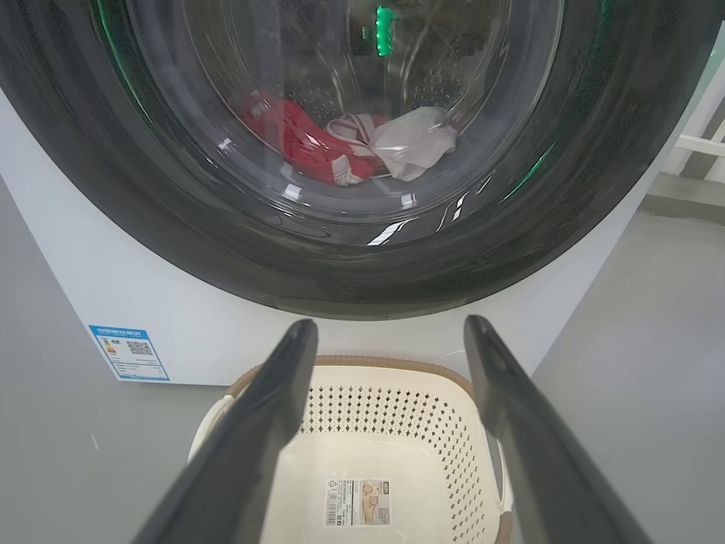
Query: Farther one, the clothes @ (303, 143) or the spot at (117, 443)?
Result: Farther: the spot at (117, 443)
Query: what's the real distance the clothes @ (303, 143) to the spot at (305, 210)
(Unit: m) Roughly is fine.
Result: Straight line: 0.08 meters.
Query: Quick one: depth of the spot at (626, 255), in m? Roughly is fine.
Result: The camera is 1.00 meters from the spot at (626, 255).
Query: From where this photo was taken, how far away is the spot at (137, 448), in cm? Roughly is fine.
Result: It's roughly 50 centimeters from the lens.
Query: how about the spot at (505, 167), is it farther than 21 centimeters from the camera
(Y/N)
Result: Y.
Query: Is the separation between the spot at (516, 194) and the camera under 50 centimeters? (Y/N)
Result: Y.
